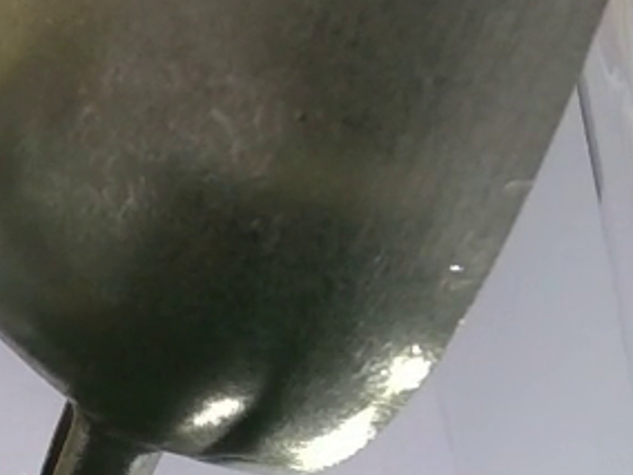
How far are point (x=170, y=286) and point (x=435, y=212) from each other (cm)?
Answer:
I'd say 2.5 centimetres.
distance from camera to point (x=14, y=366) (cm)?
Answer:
Roughly 83.9 centimetres.
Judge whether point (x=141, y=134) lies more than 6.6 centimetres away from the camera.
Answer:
Yes
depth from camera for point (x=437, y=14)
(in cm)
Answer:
Roughly 8.7 centimetres.
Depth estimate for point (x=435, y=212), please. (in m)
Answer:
About 0.091 metres.
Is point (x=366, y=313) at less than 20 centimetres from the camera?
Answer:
Yes
